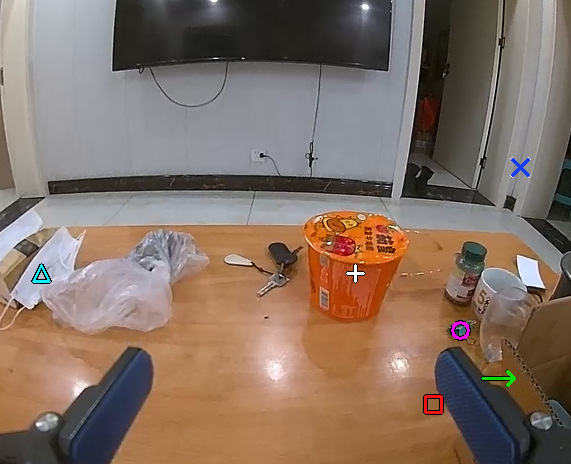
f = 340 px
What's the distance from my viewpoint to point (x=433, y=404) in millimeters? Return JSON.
{"result_mm": 313}

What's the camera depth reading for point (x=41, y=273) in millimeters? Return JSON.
{"result_mm": 446}

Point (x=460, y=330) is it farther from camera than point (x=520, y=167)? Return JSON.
{"result": false}

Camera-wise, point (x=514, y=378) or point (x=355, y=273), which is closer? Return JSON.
{"result": "point (x=514, y=378)"}

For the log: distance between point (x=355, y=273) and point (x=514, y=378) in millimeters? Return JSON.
{"result_mm": 241}

